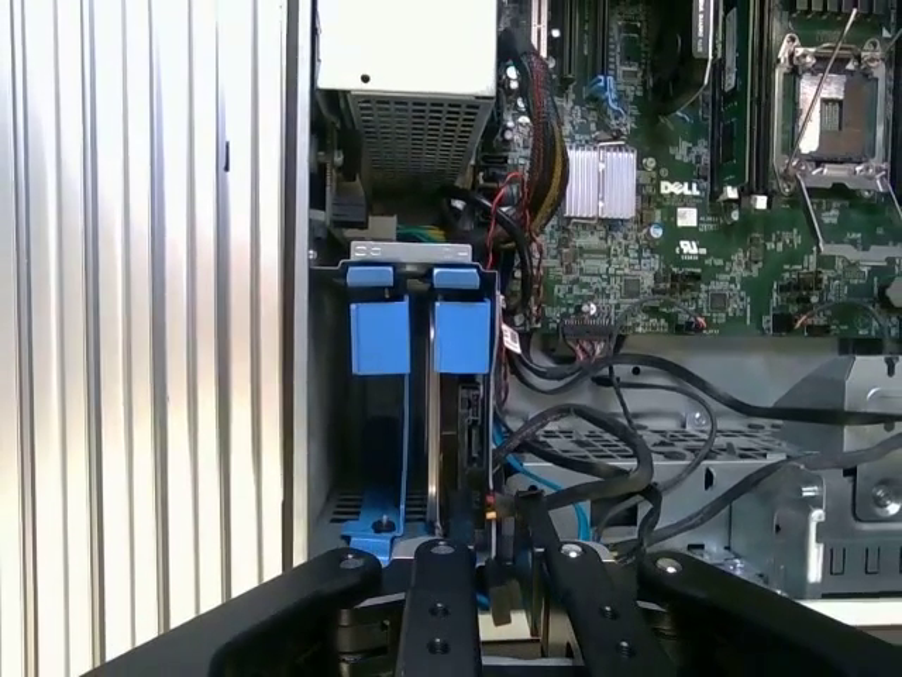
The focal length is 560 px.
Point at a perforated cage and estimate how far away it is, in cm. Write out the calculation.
Location: (420, 140)
Endpoints: (362, 140), (475, 144)
Apparent size = sqrt((475 - 362)^2 + (144 - 140)^2) = 113 px
True size: about 4.9 cm
Distance from the camera = focal length * true size / apparent size = 560 * 4.9 / 113 = 24.3 cm
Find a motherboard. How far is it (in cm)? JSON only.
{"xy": [740, 210], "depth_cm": 35.7}
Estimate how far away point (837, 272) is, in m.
0.366
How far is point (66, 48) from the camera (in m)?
0.330
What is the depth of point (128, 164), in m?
0.336
